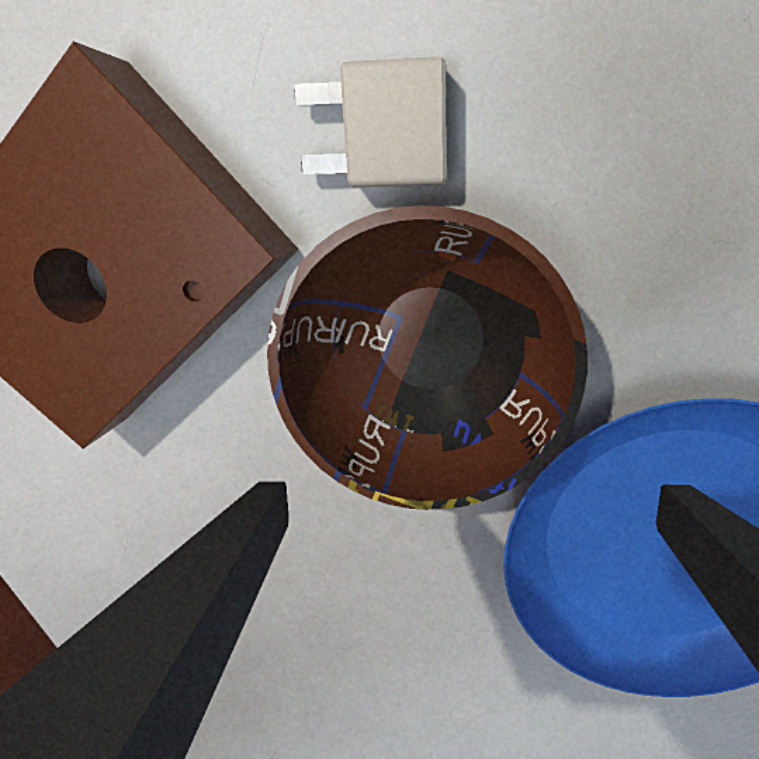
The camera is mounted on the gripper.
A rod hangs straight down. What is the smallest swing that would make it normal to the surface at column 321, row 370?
54 deg
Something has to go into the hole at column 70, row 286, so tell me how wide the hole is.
2.7 centimetres
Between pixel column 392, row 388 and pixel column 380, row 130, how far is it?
9.7 centimetres
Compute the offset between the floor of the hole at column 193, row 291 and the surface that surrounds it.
0.3 centimetres
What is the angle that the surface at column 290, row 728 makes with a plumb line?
90 deg
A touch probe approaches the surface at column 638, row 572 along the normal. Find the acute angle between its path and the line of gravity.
0 deg
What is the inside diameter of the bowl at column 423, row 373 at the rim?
9.8 centimetres
